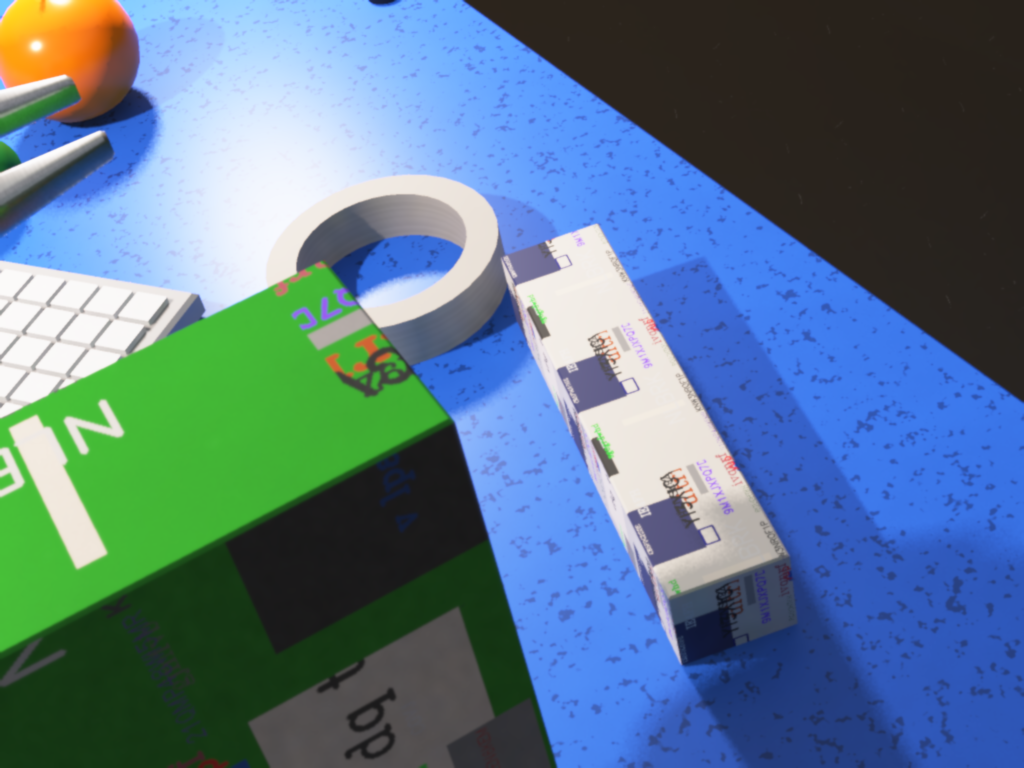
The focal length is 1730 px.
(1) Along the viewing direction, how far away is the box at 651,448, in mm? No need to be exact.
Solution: 617 millimeters
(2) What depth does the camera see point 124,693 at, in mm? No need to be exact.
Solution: 318 millimeters
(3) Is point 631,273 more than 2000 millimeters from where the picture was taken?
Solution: no
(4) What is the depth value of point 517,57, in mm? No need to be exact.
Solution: 883 millimeters
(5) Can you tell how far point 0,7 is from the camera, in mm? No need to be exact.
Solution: 1025 millimeters
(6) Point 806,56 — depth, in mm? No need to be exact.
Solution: 2067 millimeters
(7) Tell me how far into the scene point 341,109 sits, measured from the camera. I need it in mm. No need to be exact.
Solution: 879 millimeters
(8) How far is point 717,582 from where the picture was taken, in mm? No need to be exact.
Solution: 569 millimeters
